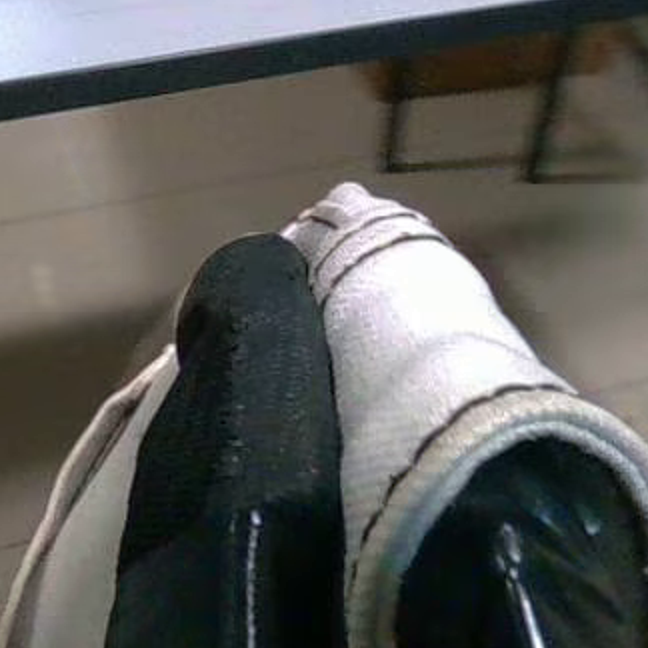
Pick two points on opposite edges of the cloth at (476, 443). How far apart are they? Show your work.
True span ≈ 2.1 cm
Edge pixels: (342, 464), (619, 422)
Apparent span = √((619 - 342)² + (464 - 422)²) = 280 px
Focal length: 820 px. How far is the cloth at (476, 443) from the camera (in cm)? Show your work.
Distance from the camera = focal length · true span / apparent span = 820 · 2.1 / 280 = 6.2 cm
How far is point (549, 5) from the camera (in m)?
0.339
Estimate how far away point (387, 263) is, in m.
0.083
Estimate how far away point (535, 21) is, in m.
0.341
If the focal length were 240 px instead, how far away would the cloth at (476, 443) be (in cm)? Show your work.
Distance from the camera = focal length · true span / apparent span = 240 · 2.1 / 280 = 1.8 cm
